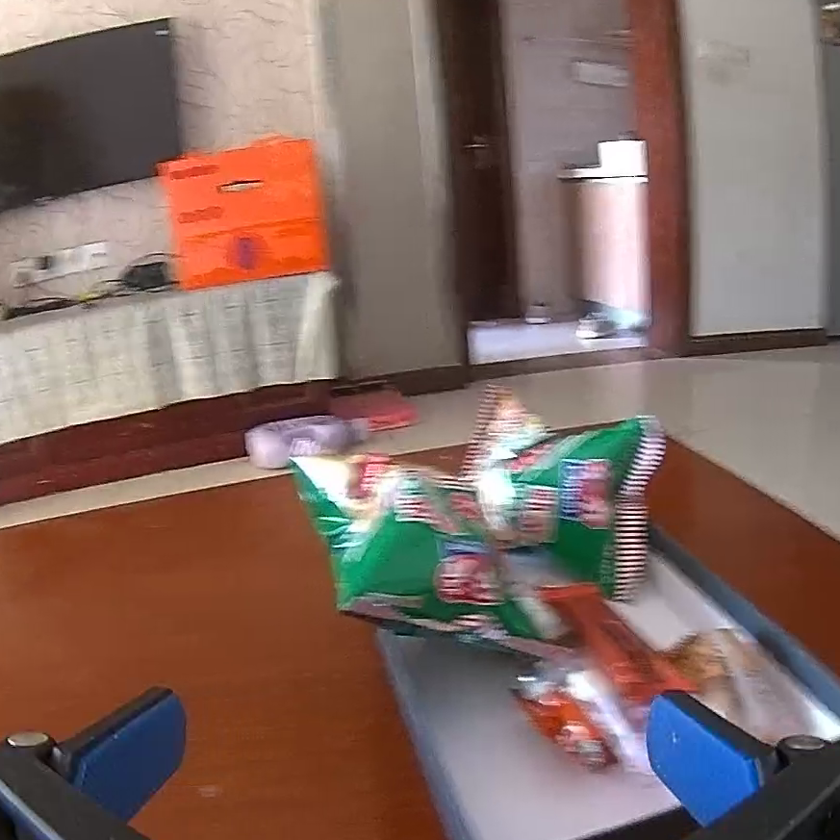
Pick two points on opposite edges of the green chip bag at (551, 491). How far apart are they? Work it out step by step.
Physical size ≈ 12.0 cm
Opposite edges: (461, 473), (646, 511)
Size in pixels = √((646 − 461)² + (511 − 473)²) = 189 px
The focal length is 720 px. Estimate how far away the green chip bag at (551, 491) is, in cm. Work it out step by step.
Depth = focal length × physical size ÷ size in pixels = 720 × 12.0 ÷ 189 = 45.7 cm
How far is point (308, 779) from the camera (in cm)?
31.3
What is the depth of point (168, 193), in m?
1.707
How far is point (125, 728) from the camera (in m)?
0.109
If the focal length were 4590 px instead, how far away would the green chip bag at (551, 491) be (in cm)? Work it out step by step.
Depth = focal length × physical size ÷ size in pixels = 4590 × 12.0 ÷ 189 = 291.4 cm
